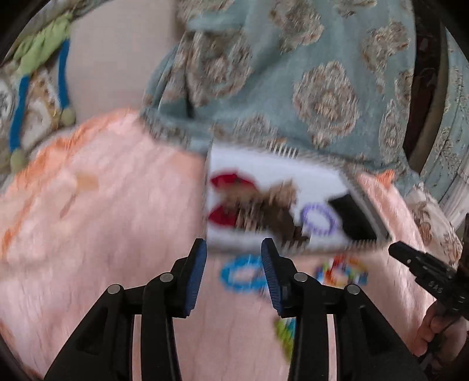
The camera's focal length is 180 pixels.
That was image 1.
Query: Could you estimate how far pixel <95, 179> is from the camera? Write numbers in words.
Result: Nine inches
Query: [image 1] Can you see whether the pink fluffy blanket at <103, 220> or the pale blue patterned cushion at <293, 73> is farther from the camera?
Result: The pale blue patterned cushion
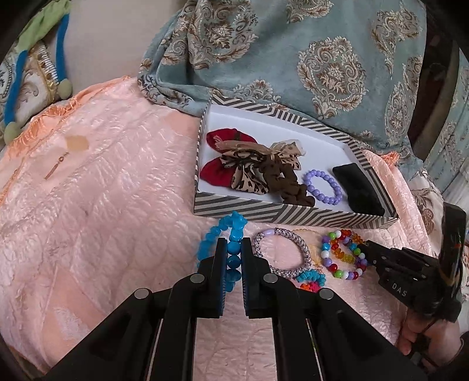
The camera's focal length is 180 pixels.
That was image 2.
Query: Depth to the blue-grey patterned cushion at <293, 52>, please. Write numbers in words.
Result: Twelve inches
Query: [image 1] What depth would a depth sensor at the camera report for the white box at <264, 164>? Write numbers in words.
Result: Fourteen inches
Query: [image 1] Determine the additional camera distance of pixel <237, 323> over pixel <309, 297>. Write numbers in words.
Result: Three inches
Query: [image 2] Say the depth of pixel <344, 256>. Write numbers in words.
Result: Seven inches
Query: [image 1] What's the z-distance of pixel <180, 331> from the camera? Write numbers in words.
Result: Five inches
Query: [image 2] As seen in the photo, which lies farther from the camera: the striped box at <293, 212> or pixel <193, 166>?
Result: Pixel <193, 166>
